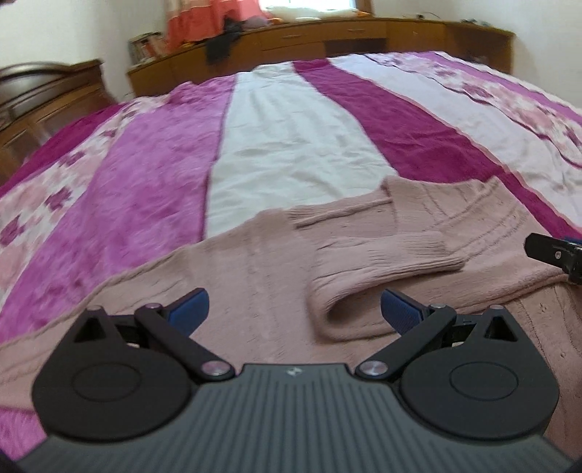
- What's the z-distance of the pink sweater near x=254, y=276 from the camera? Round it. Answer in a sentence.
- The camera depth at the pink sweater near x=254, y=276 is 0.27 m.
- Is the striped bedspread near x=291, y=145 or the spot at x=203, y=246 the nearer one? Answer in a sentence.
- In the depth comparison of the striped bedspread near x=291, y=145 and the spot at x=203, y=246, the closer one is the spot at x=203, y=246.
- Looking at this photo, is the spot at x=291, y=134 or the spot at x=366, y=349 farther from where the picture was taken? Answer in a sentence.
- Comparing the spot at x=366, y=349 and the spot at x=291, y=134, the more distant object is the spot at x=291, y=134.
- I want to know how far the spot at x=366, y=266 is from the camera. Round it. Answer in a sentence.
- The spot at x=366, y=266 sits 0.22 m from the camera.
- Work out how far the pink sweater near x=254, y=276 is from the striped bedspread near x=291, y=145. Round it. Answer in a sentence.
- Taking depth into account, the pink sweater near x=254, y=276 and the striped bedspread near x=291, y=145 are 0.29 m apart.
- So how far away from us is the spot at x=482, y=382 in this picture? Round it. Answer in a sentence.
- The photo places the spot at x=482, y=382 at a depth of 0.04 m.
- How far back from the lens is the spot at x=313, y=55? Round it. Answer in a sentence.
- The spot at x=313, y=55 sits 1.97 m from the camera.
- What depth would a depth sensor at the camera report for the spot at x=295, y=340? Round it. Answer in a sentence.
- The spot at x=295, y=340 has a depth from the camera of 0.20 m.
